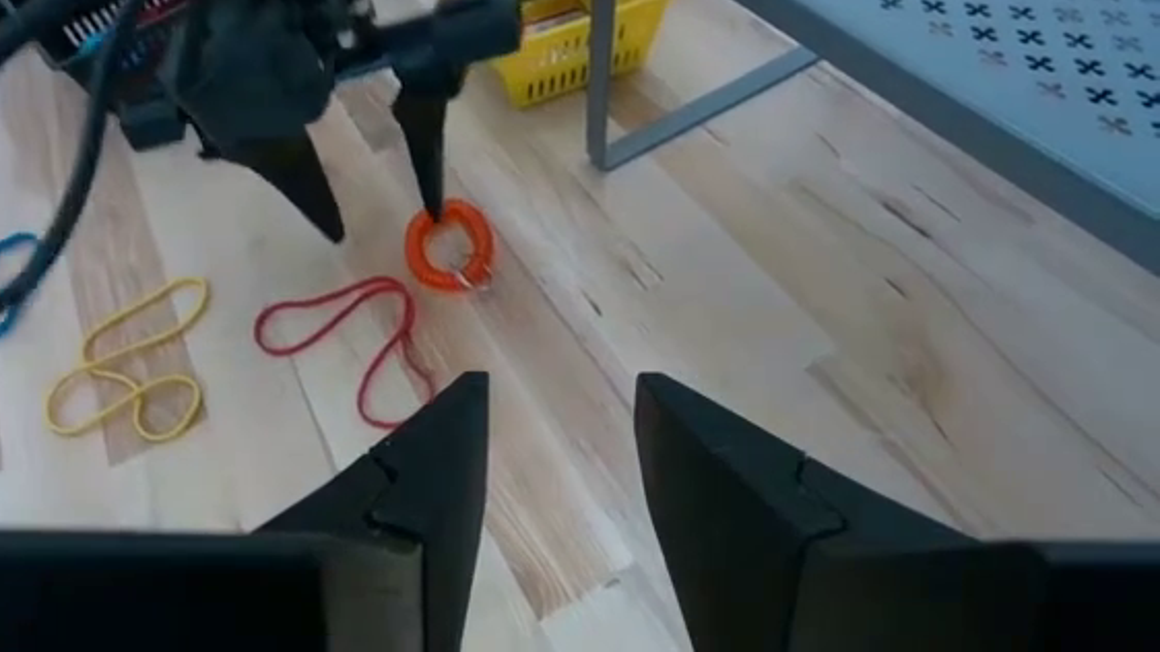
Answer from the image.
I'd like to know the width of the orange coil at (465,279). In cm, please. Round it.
5 cm
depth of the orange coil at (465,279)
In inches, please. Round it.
13 in
